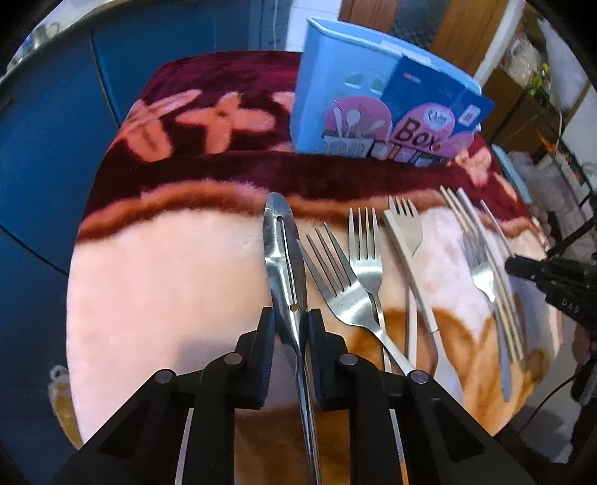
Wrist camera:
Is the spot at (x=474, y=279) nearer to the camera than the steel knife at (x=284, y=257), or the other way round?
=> the steel knife at (x=284, y=257)
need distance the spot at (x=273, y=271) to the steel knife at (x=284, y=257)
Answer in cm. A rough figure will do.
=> 1 cm
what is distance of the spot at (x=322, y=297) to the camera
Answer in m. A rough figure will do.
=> 0.13 m
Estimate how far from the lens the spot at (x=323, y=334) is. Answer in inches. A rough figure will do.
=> 4 in
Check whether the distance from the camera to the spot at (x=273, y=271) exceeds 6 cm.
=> yes
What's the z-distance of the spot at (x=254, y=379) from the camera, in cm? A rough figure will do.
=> 7 cm
